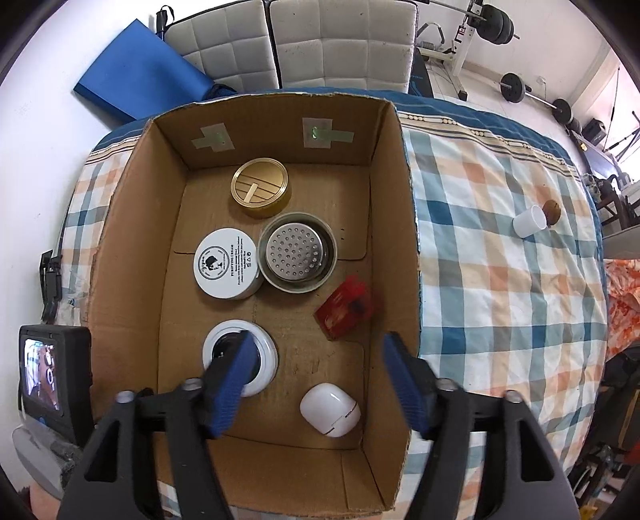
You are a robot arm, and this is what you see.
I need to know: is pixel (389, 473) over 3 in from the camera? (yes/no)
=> yes
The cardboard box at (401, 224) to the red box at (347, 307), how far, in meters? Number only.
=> 0.096
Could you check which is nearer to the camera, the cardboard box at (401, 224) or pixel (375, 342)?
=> cardboard box at (401, 224)
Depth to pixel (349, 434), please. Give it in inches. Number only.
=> 8.6
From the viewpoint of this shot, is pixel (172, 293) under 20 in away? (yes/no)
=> yes
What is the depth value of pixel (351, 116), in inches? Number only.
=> 8.2
